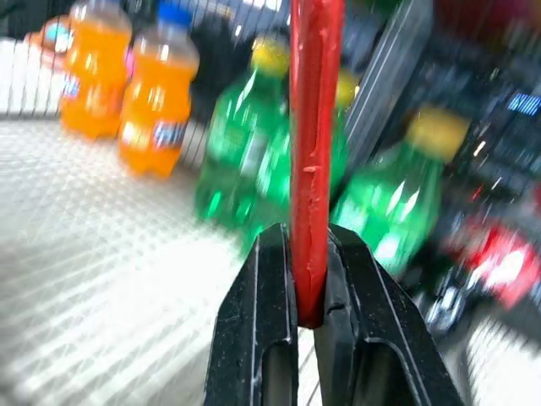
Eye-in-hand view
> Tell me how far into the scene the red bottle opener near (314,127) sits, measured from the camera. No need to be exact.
The depth is 0.06 meters.
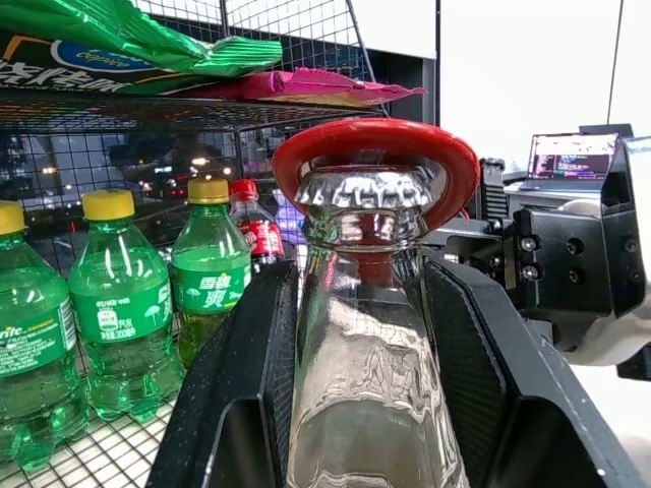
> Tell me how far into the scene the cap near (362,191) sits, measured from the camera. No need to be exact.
The depth is 0.08 meters.
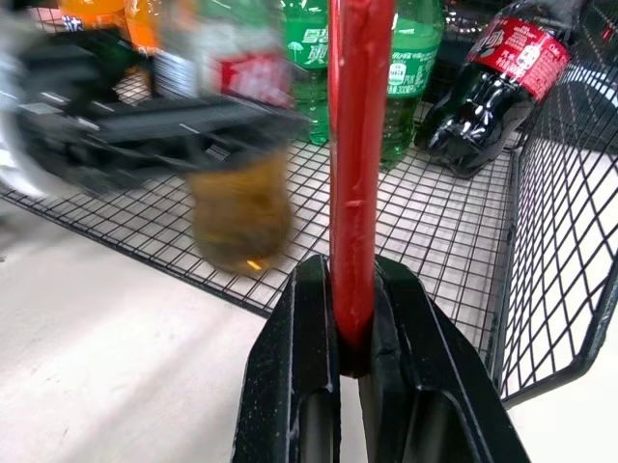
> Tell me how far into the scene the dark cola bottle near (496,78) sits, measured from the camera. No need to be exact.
The depth is 0.25 meters.
